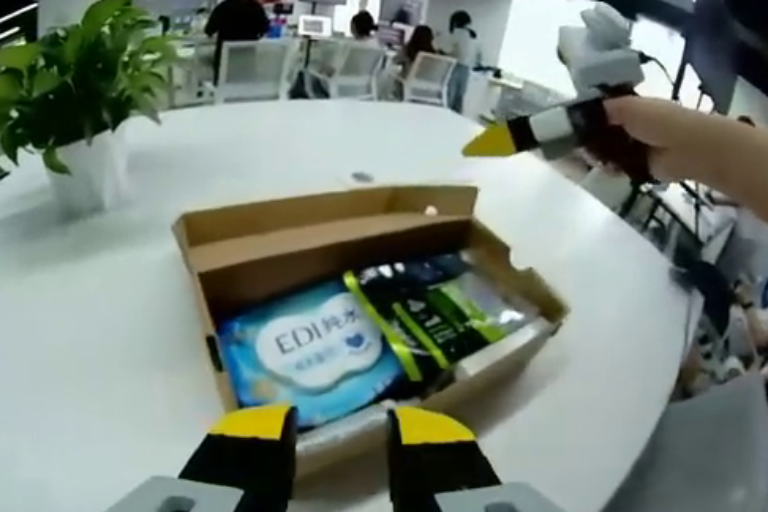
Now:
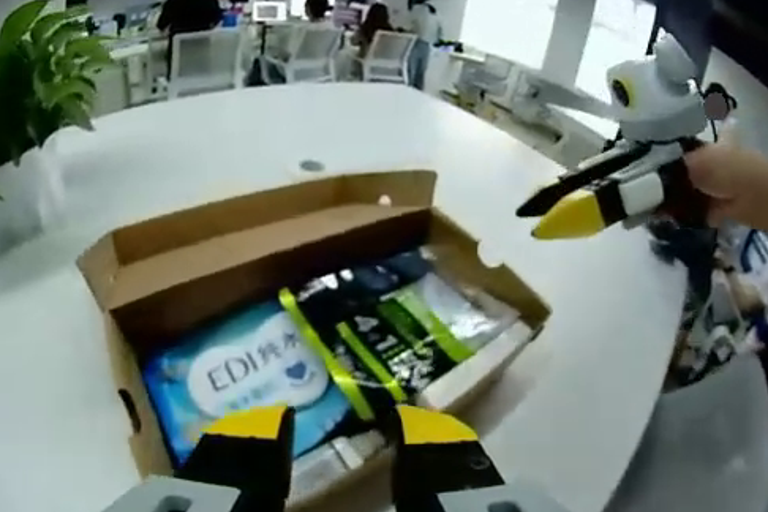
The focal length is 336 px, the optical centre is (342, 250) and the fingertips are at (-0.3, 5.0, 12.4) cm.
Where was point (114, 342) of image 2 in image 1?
[200, 300]
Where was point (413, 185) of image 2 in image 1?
[456, 198]
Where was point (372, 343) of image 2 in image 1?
[421, 321]
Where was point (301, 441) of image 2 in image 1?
[355, 401]
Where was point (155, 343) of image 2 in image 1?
[228, 309]
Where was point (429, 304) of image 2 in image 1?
[468, 295]
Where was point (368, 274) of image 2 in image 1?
[417, 268]
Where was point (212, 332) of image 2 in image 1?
[281, 304]
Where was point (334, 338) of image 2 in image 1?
[390, 314]
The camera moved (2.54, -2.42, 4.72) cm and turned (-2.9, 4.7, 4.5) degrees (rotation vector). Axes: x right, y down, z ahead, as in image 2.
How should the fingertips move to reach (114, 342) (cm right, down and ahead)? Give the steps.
Same point in image 1: (200, 300)
Lens distortion: too large to triangulate
Estimated depth ≈ 16.3 cm
Right of the camera ≈ -13.7 cm
Down from the camera ≈ 5.5 cm
From the fingertips = (right, down, depth) - fingertips = (-13.7, 5.5, 16.3) - (-0.3, 5.0, 12.4) = (-13.4, 0.5, 3.9) cm
Is that point where the fingertips would close? no
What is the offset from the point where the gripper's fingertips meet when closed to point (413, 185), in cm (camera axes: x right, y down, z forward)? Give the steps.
Same point in image 1: (456, 198)
Lens distortion: too large to triangulate
Estimated depth ≈ 34.4 cm
Right of the camera ≈ 7.5 cm
Down from the camera ≈ -6.8 cm
From the fingertips = (right, down, depth) - fingertips = (7.5, -6.8, 34.4) - (-0.3, 5.0, 12.4) = (7.8, -11.8, 22.0) cm
Is that point where the fingertips would close? no
